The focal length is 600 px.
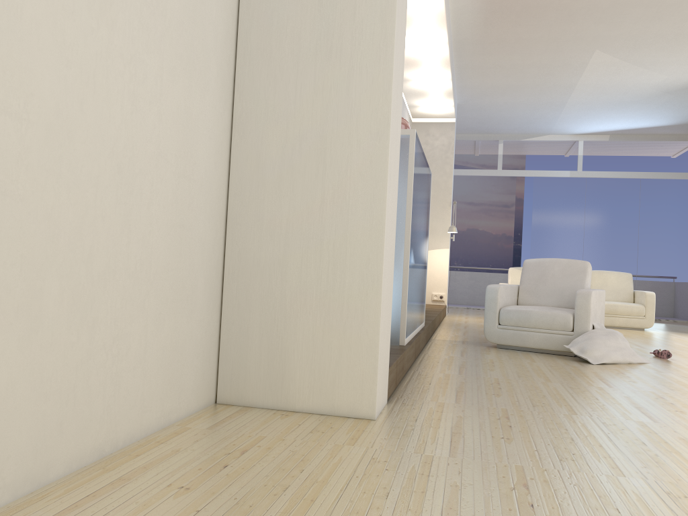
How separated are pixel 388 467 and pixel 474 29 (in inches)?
250

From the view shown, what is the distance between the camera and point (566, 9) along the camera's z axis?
6442 mm

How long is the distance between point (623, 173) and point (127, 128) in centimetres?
1159

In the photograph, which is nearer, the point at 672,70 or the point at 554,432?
the point at 554,432

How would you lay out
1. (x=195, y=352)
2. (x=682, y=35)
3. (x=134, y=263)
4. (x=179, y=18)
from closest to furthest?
(x=134, y=263), (x=179, y=18), (x=195, y=352), (x=682, y=35)

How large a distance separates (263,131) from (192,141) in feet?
1.34

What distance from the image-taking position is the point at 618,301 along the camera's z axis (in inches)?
360

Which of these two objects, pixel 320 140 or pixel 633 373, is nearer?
pixel 320 140

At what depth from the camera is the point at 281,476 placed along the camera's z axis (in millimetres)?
1766

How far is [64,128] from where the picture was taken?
5.26 feet

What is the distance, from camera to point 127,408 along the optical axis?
1964 mm

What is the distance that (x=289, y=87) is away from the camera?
8.62 feet

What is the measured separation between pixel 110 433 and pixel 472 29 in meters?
6.56

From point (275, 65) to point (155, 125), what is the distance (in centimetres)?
79

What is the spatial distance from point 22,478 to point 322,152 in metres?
1.65

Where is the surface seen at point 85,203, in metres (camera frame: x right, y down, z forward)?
(-0.74, -0.16, 1.71)

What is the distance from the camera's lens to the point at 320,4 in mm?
2611

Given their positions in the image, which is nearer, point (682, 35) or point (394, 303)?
point (394, 303)

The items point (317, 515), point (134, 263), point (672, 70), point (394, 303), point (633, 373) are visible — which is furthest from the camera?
point (672, 70)

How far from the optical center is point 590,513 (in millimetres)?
1601

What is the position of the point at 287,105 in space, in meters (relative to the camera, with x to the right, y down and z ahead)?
(-0.25, -0.67, 2.63)

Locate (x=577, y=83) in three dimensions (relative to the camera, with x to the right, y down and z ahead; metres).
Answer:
(3.45, -2.58, 8.81)

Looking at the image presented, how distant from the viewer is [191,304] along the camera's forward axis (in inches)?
94.0
